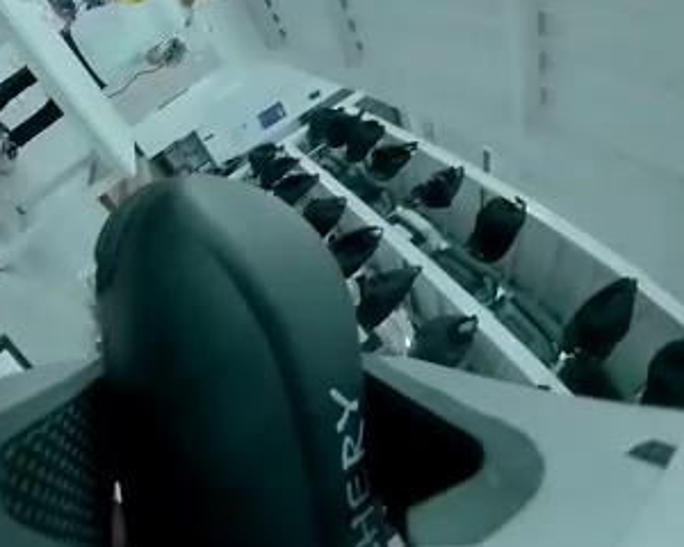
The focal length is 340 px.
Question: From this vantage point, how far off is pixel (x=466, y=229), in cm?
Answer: Approx. 163.9 cm.

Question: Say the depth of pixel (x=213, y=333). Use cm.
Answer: Approx. 7.6 cm.

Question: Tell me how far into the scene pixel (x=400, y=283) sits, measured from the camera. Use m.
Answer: Approx. 1.122 m.

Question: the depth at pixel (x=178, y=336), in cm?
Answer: Approx. 7.6 cm.

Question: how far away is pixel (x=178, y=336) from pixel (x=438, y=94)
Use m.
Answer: Approx. 3.066 m.

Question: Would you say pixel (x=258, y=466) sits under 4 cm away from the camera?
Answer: No.

